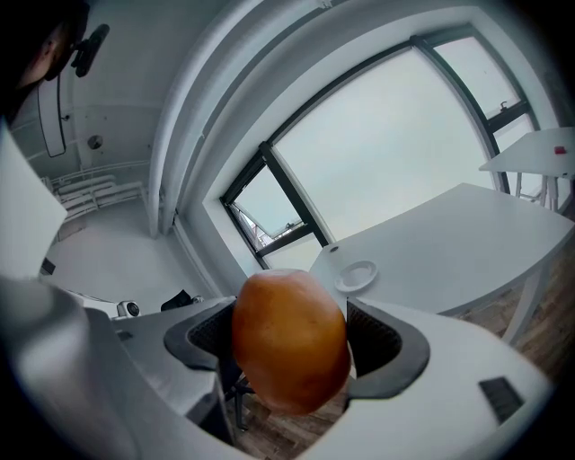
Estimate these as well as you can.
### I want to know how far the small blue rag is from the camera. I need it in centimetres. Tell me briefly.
I don't see the small blue rag anywhere in the frame.

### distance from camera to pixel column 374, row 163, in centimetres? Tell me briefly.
In camera coordinates, pixel column 374, row 163 has a depth of 84.6 centimetres.

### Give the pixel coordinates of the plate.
column 357, row 277

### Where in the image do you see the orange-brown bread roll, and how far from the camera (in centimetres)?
column 290, row 341, 6.2 centimetres

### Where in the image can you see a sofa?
This photo doesn't show any sofa.

